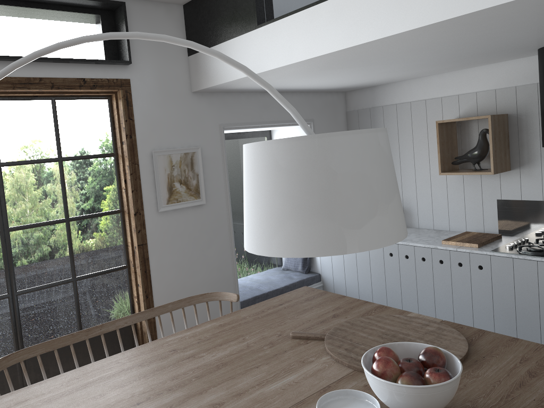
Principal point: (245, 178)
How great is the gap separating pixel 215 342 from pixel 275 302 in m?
0.60

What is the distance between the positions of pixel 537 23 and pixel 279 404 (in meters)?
2.20

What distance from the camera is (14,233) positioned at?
3126mm

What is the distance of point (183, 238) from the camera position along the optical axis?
12.3 ft

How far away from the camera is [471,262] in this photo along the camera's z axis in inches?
138

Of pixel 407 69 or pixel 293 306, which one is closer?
pixel 293 306

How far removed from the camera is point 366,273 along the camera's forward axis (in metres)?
4.29

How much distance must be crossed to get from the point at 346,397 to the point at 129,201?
90.9 inches

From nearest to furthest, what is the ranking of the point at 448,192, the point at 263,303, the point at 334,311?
the point at 334,311
the point at 263,303
the point at 448,192

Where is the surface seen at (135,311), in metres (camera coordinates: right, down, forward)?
(-0.85, 1.03, 3.64)

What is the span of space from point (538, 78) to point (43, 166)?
3.67m

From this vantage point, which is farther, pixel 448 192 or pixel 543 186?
pixel 448 192

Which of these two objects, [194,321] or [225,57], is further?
[194,321]

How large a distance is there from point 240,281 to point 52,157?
225 cm

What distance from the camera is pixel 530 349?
1.89 meters

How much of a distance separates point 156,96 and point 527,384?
292 centimetres

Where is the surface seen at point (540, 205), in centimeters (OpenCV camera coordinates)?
(227, 20, 361)

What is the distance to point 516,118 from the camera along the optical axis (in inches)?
145

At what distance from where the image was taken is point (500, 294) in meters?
3.36

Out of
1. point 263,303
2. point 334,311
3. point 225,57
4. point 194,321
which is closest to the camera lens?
point 225,57

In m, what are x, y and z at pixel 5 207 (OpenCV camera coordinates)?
(-1.58, 0.19, 3.09)

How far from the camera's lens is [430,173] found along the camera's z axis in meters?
4.30

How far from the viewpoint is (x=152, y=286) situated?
11.8ft
